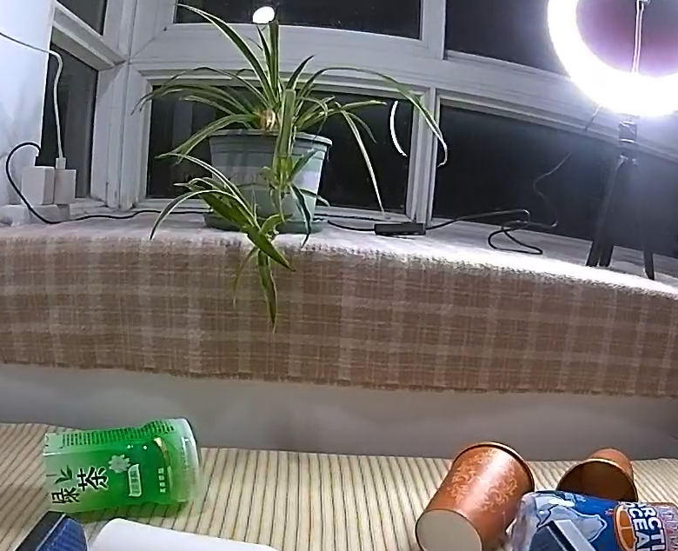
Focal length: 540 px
In the real scene, the surface at [77, 484] and the surface at [222, 302] are separated by 22.2 centimeters, point to point.
For the surface at [77, 484] versus the surface at [490, 4], the deeper object is the surface at [490, 4].
In the real scene, the surface at [490, 4] and the surface at [222, 61] are separated by 69.2 centimeters, point to point.
A straight line from the surface at [240, 284] to the surface at [381, 11] would be 100.0 centimeters long.
The surface at [222, 61] is farther from the camera than the surface at [391, 494] by 75.0 centimeters.
Given the surface at [240, 284] and the surface at [381, 11], the farther one from the lens is the surface at [381, 11].
The distance from the camera to the surface at [222, 302] is 49.6 centimeters.
